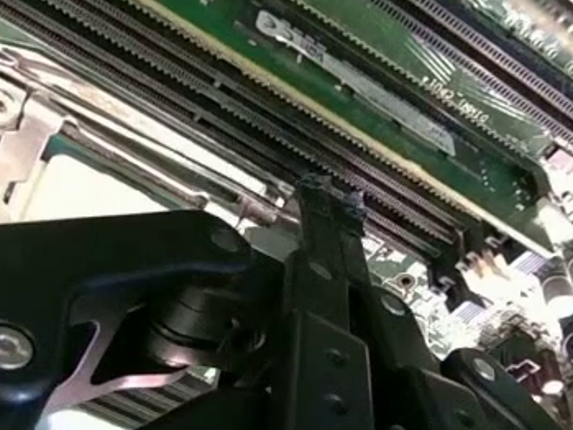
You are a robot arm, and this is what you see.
point <455, 399> distance from lens	9 cm
camera-to-point <562, 333> distance	19 cm
point <324, 155> depth estimate	16 cm
range to point <4, 412>	7 cm
depth gap point <437, 302> vs point <534, 110>	5 cm
point <142, 64> range from camera	15 cm
